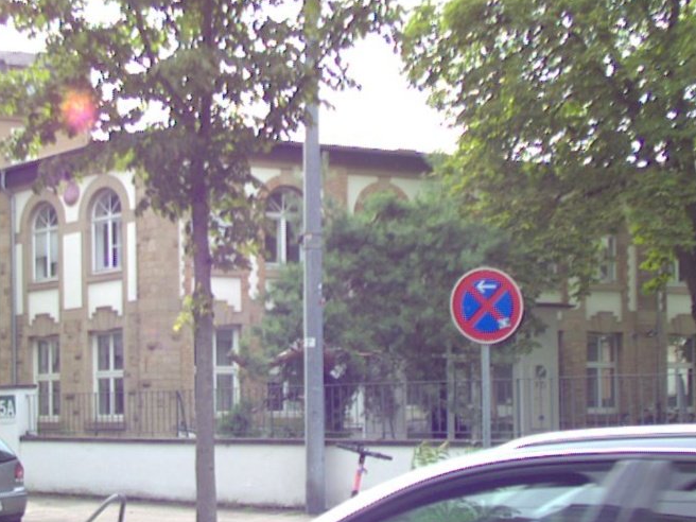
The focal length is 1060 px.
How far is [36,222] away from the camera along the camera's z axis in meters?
28.4

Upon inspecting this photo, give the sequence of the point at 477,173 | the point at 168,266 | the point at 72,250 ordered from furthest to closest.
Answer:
1. the point at 72,250
2. the point at 168,266
3. the point at 477,173

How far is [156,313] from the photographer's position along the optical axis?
24.9m

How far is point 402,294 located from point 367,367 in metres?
1.75

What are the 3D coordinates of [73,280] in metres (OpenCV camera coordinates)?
(-7.09, 0.45, 26.87)

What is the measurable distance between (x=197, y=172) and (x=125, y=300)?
1550 centimetres

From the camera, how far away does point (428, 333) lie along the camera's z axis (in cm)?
1984

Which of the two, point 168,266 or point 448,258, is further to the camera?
point 168,266

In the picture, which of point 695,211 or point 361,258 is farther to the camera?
point 695,211

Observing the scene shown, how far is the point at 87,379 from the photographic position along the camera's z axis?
26286mm

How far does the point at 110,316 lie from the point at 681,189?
13.2 m

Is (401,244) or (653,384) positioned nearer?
(401,244)

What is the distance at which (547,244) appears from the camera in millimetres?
20962

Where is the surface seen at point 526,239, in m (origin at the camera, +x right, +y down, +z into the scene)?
(3.39, -0.37, 21.52)

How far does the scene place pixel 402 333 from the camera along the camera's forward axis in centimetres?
2021

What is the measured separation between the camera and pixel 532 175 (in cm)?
2519

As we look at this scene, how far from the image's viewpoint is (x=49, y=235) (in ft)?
91.5

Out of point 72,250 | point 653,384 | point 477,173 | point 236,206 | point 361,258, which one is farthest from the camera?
point 653,384

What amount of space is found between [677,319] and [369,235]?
14.6 metres

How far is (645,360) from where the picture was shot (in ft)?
104

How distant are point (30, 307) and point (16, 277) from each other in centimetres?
97

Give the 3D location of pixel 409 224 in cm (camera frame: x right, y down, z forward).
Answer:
(113, -67, 2126)

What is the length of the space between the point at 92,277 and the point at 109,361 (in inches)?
207
